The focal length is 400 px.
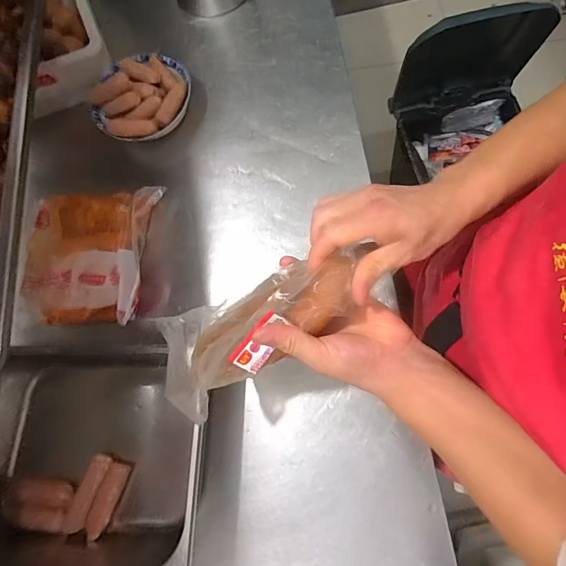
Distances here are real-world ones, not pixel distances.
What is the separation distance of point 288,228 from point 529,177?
1.350ft

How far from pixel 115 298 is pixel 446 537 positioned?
0.57 metres

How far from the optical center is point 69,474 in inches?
25.47

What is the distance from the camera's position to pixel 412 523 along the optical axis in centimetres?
56.4

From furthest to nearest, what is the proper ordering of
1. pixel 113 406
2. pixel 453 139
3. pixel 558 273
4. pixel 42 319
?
pixel 453 139, pixel 113 406, pixel 42 319, pixel 558 273

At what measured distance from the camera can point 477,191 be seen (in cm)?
31.8

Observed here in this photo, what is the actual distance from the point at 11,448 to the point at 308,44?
0.81 m

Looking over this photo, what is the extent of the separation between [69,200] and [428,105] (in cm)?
96.2

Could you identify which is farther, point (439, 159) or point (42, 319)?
point (439, 159)

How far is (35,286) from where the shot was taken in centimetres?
65.1

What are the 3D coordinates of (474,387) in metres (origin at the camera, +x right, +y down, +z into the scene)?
(0.167, 0.087, 0.334)

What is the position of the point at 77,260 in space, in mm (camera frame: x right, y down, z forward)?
(-294, -41, 634)

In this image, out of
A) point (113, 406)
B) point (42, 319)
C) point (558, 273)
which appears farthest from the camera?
point (113, 406)

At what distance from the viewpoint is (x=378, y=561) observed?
1.850 ft

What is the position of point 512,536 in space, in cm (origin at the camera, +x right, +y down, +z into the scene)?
(17.6, 18.8, 30.5)

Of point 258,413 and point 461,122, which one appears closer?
point 258,413

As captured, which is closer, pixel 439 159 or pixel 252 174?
pixel 252 174

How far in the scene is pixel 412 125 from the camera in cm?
112.4

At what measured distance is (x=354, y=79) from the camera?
152.3 cm

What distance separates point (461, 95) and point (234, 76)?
725 mm

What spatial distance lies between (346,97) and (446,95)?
56.2 cm

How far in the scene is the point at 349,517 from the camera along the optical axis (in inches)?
22.83

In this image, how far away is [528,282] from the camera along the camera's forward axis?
0.27 metres
